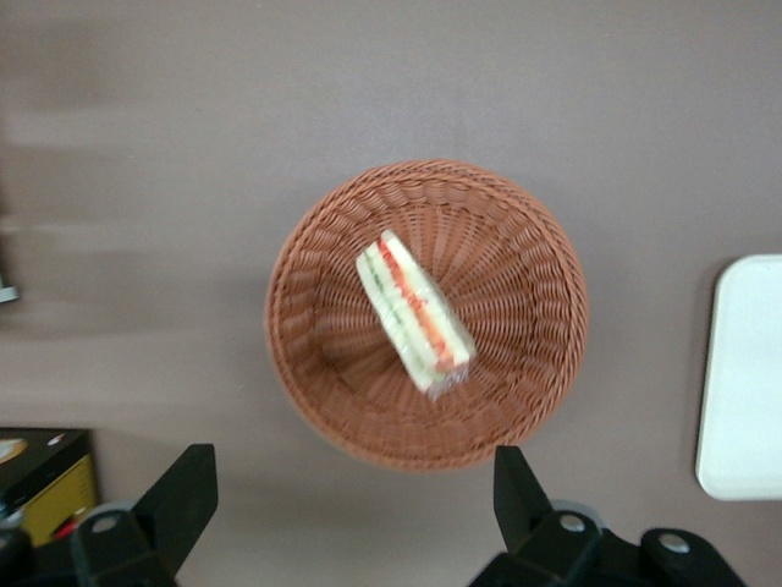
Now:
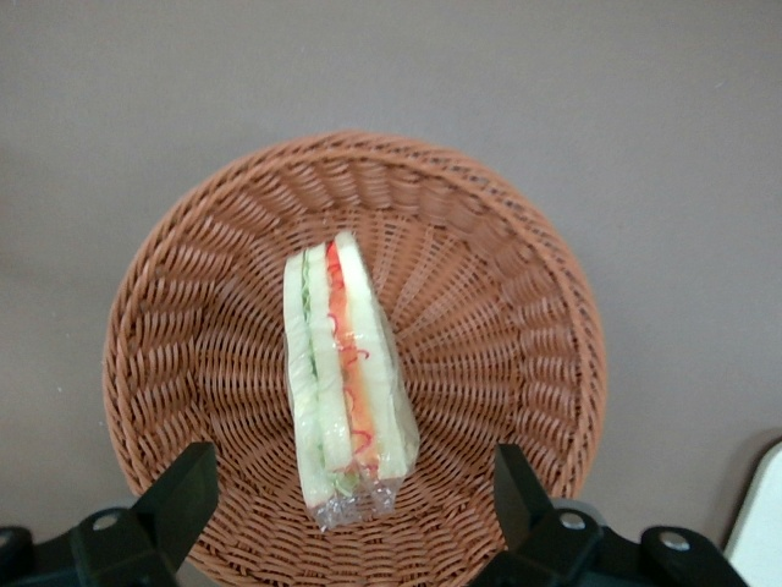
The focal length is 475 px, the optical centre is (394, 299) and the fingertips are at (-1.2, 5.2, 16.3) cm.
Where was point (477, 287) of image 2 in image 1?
[481, 235]
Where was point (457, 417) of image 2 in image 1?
[496, 322]
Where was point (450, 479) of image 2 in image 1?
[504, 364]
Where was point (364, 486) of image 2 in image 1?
[448, 373]
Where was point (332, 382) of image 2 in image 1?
[412, 322]
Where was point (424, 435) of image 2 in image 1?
[478, 340]
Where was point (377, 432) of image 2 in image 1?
[446, 342]
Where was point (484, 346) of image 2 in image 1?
[498, 271]
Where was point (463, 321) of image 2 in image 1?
[479, 259]
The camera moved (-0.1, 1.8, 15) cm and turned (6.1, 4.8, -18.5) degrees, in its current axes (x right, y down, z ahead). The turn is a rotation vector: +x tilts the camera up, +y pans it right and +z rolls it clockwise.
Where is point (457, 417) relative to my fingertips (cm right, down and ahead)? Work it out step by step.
In image 1: (496, 322)
Lens distortion: small
Without the rotation = (496, 322) rotated by (-6.1, -4.8, 18.5) degrees = (436, 397)
Parallax in x = 436 − 457 = -21 px
Pixels from centre = 436 − 394 = 42 px
Depth = (focal length × move right − pixels from centre × move ahead) / parallax = (475 × (-0.1) − 42 × 15) / (-21) = (-47.5 − 630) / (-21) = -677.5 / (-21) = 32.3 cm
Right of the camera = (x − centre x) × depth / focal length = (457 − 394) × 32.3 / 475 = 4.3 cm
Down from the camera = (y − centre y) × depth / focal length = (417 − 299) × 32.3 / 475 = 8.0 cm
From the fingertips = (right, down, depth) − fingertips = (4.3, 8.0, 32.3) − (-1.2, 5.2, 16.3) = (5.5, 2.8, 16.0) cm
Would closing now pinch that exact spot? no
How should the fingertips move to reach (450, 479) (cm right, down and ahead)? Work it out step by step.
In image 1: (504, 364)
Lens distortion: small
Without the rotation = (504, 364) rotated by (-6.1, -4.8, 18.5) degrees = (431, 440)
Parallax in y = 440 − 479 = -39 px
Pixels from centre = 440 − 299 = 141 px
Depth = (focal length × move down − pixels from centre × move ahead) / parallax = (475 × 1.8 − 141 × 15) / (-39) = (855 − 2115) / (-39) = -1260 / (-39) = 32.3 cm
Right of the camera = (x − centre x) × depth / focal length = (450 − 394) × 32.3 / 475 = 3.8 cm
Down from the camera = (y − centre y) × depth / focal length = (479 − 299) × 32.3 / 475 = 12.2 cm
From the fingertips = (right, down, depth) − fingertips = (3.8, 12.2, 32.3) − (-1.2, 5.2, 16.3) = (5.0, 7.0, 16.0) cm
Would closing now pinch that exact spot? no
